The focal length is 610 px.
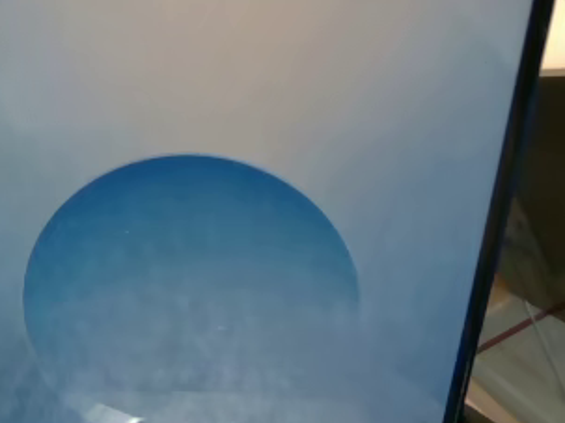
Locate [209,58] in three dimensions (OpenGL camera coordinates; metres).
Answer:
(-0.008, 0.017, -0.067)

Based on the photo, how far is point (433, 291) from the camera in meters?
0.080

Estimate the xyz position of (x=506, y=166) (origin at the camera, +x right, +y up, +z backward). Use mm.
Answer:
(25, 5, -75)

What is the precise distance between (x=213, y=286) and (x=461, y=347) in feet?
0.111

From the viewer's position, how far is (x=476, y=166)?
0.244 feet

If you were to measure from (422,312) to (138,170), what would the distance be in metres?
0.040

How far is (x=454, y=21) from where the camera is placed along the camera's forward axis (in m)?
0.068

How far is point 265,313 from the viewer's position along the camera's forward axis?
0.258 feet

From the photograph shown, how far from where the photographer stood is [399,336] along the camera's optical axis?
8.2 centimetres

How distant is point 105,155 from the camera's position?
69 mm

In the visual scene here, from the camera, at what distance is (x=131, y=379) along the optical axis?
0.080 meters

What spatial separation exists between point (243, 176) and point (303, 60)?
15 mm

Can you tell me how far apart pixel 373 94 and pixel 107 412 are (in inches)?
2.17

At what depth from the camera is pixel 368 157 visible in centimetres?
7.3

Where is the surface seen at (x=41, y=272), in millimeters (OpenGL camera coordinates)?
(-30, -8, -73)

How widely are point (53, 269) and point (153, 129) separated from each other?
0.022 m

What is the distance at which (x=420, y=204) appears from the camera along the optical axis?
0.075 m
